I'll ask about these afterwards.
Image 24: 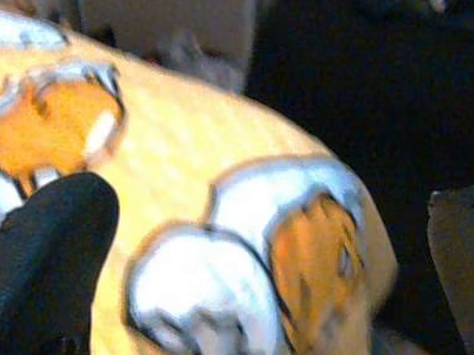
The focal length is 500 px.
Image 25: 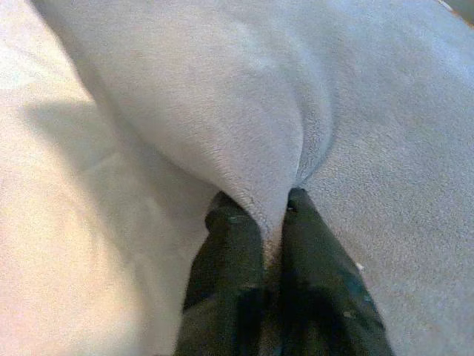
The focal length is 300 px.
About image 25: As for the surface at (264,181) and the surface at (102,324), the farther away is the surface at (102,324).
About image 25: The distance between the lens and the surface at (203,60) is 92 mm.
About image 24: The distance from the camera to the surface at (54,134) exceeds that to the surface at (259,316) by 53 mm.
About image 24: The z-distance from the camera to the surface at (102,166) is 310 mm.
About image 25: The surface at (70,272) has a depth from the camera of 206 mm.
